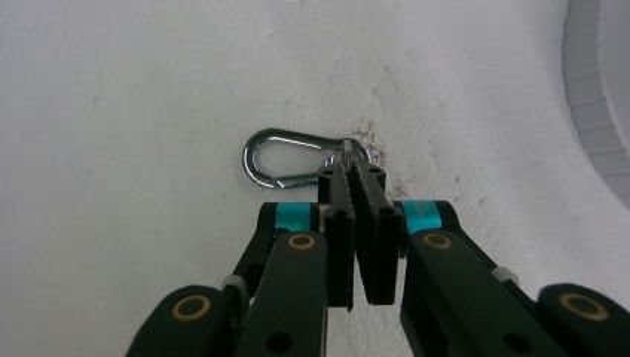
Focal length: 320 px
Say the depth of the small silver carabiner at pixel [250, 158]. In inches, please. Leave out the unit.
5.0
What's the camera depth reading for the spot at [130, 231]? In inches, please. Leave out the unit.
4.9
How long would a straight line from the spot at [61, 287] to the small silver carabiner at pixel [250, 158] be? In inches, please. Leave out the unit.
3.5
How much distance separates the camera from the spot at [61, 287]? In inches, please. Leave out the unit.
4.9
